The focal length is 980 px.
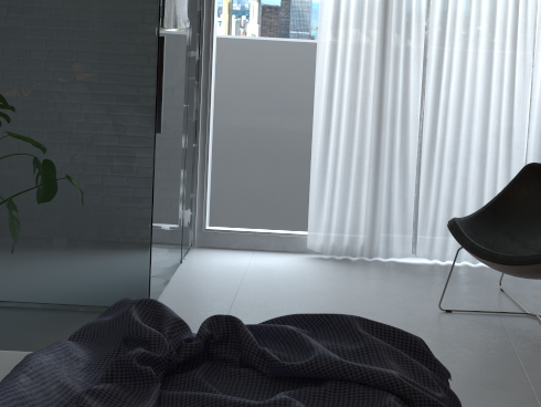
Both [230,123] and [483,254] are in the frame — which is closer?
[483,254]

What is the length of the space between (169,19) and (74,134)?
676 millimetres

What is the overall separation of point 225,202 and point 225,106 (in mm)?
565

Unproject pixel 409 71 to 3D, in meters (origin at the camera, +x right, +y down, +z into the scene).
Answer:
(0.78, -0.74, 5.40)

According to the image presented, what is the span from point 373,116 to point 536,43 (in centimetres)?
100

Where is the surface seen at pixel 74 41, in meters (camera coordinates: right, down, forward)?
(-0.87, -0.72, 4.40)

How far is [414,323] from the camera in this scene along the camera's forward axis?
4594mm

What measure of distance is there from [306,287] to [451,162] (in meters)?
1.13

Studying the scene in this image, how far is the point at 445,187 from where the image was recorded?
18.2ft

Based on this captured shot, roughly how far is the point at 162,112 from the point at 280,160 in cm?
132

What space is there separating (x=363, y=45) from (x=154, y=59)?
1.49m

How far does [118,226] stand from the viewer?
14.9 ft

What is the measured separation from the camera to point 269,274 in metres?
5.29

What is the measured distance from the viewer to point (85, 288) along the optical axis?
15.2 feet

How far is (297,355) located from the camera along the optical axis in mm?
2504

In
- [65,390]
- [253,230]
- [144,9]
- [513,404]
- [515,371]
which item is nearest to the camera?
[65,390]

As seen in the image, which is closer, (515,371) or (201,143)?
(515,371)

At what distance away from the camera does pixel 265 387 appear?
96.6 inches

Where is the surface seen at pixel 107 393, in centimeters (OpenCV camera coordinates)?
(-37, 43, 236)

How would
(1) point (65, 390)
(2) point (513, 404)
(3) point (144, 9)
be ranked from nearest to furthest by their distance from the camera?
(1) point (65, 390) < (2) point (513, 404) < (3) point (144, 9)

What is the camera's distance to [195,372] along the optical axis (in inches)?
98.8

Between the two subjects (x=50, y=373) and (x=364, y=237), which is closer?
(x=50, y=373)

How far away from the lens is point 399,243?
18.4 ft
